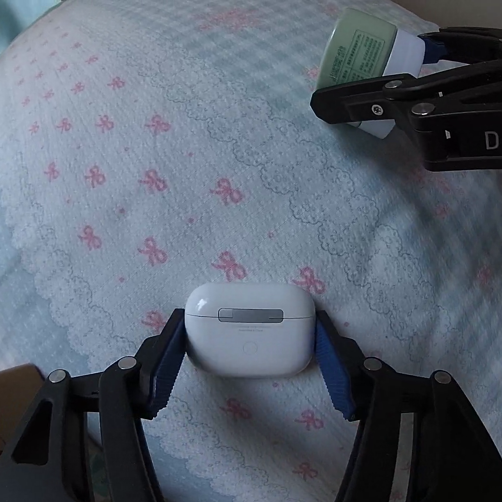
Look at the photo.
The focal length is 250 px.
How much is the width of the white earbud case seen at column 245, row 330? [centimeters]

5.4 cm.

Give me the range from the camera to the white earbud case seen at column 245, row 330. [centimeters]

9.7 cm.

